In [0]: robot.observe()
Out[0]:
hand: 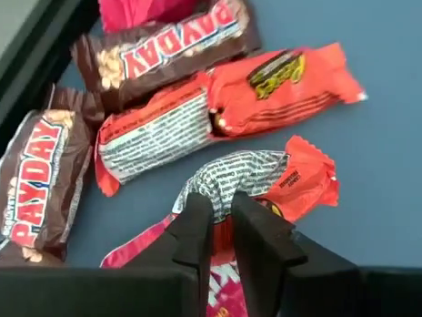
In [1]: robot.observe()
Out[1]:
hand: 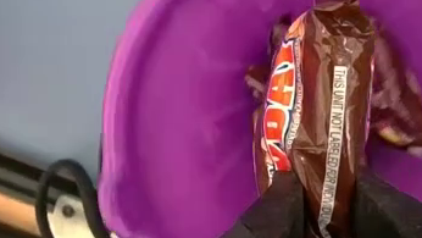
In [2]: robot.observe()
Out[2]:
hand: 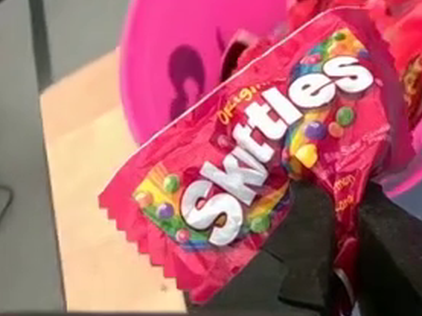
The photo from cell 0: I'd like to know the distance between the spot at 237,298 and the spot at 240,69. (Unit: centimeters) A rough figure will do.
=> 10 centimetres.
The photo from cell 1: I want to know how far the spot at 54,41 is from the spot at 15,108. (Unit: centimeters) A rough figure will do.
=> 6 centimetres.
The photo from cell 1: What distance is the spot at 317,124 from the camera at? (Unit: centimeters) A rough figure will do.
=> 9 centimetres.
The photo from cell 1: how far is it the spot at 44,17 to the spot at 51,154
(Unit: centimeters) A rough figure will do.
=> 10 centimetres.
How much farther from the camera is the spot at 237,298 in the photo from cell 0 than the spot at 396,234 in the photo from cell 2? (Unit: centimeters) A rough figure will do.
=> 5 centimetres.
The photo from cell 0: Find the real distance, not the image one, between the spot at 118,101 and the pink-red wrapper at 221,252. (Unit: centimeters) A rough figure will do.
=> 8 centimetres.
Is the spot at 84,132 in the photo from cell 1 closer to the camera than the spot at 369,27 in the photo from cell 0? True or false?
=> False.
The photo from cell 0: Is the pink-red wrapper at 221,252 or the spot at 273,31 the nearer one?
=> The pink-red wrapper at 221,252.
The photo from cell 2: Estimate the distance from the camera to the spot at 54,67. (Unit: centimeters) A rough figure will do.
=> 175 centimetres.
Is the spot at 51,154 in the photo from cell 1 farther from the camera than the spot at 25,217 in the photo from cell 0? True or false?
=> True.
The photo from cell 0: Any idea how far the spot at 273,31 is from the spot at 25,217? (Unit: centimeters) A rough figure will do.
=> 15 centimetres.
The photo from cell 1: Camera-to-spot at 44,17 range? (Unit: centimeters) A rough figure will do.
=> 29 centimetres.
